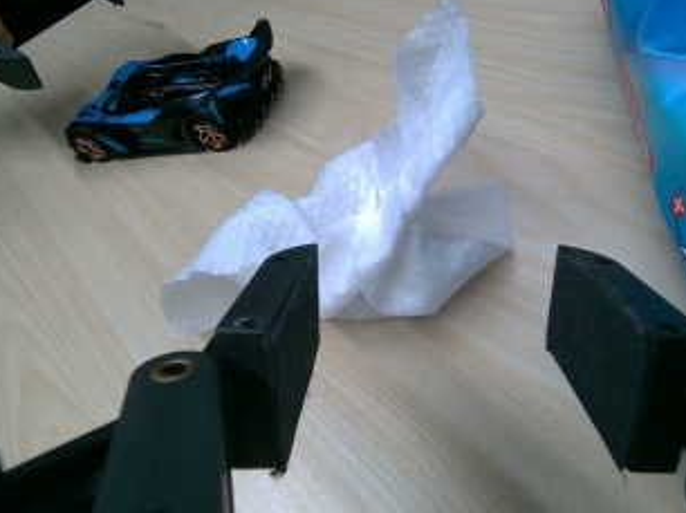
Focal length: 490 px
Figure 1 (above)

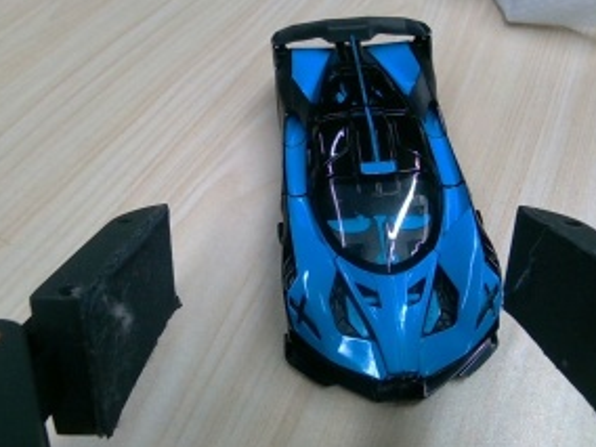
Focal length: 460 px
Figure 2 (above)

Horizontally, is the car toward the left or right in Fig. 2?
Right
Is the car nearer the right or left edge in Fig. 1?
Left
